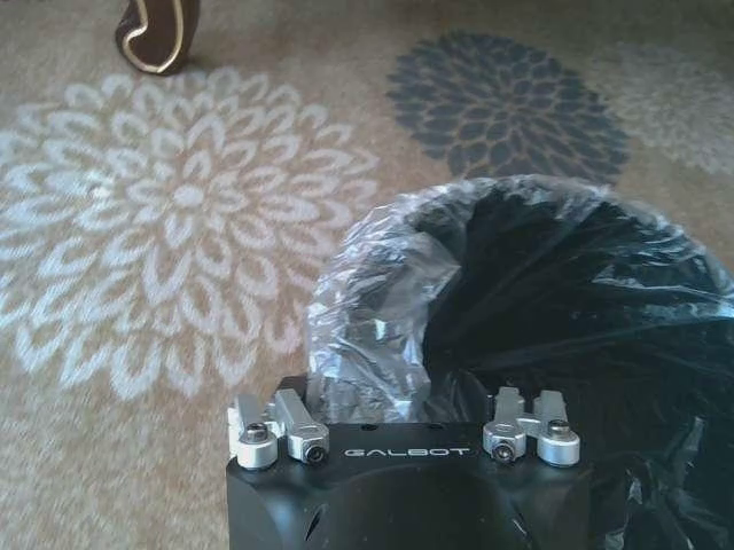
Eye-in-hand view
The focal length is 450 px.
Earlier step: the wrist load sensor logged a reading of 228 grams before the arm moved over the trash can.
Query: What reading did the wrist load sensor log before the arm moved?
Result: 228 grams
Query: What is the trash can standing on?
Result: The patterned carpet
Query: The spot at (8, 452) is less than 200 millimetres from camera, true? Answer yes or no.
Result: no
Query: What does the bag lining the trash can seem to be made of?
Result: Thin, see-through plastic
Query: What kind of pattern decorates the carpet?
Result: Large flower-like bursts
